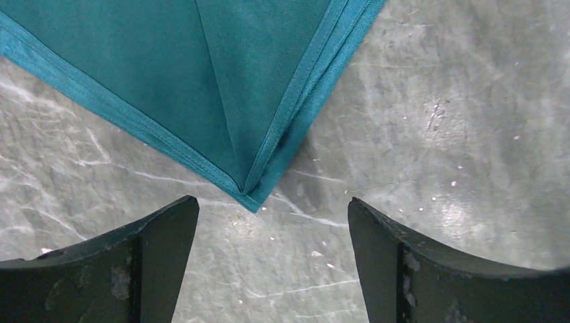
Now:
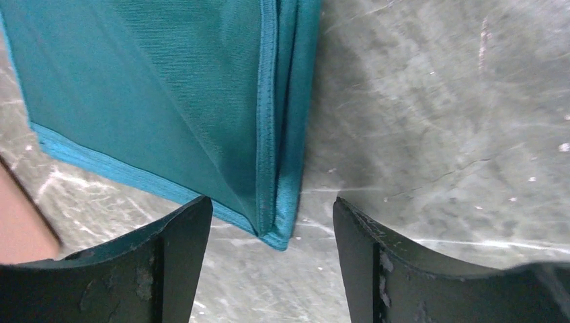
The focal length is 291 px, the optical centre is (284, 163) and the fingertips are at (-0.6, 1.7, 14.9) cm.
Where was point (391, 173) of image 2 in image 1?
[356, 174]
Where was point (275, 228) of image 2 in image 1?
[255, 193]
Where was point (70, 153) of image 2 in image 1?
[34, 58]
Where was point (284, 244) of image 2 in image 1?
[256, 209]
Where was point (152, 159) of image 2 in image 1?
[156, 100]
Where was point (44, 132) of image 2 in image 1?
[8, 24]
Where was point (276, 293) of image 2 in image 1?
[219, 256]
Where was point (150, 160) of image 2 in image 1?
[152, 101]
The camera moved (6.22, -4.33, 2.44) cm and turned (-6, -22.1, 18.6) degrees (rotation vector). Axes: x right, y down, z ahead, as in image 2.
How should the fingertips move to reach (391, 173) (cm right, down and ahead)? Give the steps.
Same point in image 1: (356, 174)
Lens distortion: small
Without the rotation = (356, 174) rotated by (6, 22.1, -18.6) degrees = (488, 94)
Shift in x = 488 − 391 = 97 px
Pixels from centre = 488 − 284 = 204 px
Depth = (focal length × move right − pixels from centre × move ahead) / shift = (291 × 6.22 − 204 × 2.44) / 97 = (1810.02 − 497.76) / 97 = 1312.26 / 97 = 13.5 cm
Right of the camera = (x − centre x) × depth / focal length = (391 − 284) × 13.5 / 291 = 5.0 cm
Down from the camera = (y − centre y) × depth / focal length = (173 − 163) × 13.5 / 291 = 0.5 cm
Offset = (right, down, depth) − fingertips = (5.0, 0.5, 13.5) − (-0.6, 1.7, 14.9) = (5.6, -1.2, -1.4) cm
Would closing now pinch that exact spot? no
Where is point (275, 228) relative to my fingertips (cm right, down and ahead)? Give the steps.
Same point in image 1: (255, 193)
Lens distortion: small
Without the rotation = (255, 193) rotated by (6, 22.1, -18.6) degrees = (374, 152)
Shift in x = 374 − 275 = 99 px
Pixels from centre = 374 − 284 = 90 px
Depth = (focal length × move right − pixels from centre × move ahead) / shift = (291 × 6.22 − 90 × 2.44) / 99 = (1810.02 − 219.6) / 99 = 1590.42 / 99 = 16.1 cm
Right of the camera = (x − centre x) × depth / focal length = (275 − 284) × 16.1 / 291 = -0.5 cm
Down from the camera = (y − centre y) × depth / focal length = (228 − 163) × 16.1 / 291 = 3.6 cm
Offset = (right, down, depth) − fingertips = (-0.5, 3.6, 16.1) − (-0.6, 1.7, 14.9) = (0.1, 1.9, 1.2) cm
Would closing now pinch that exact spot? no
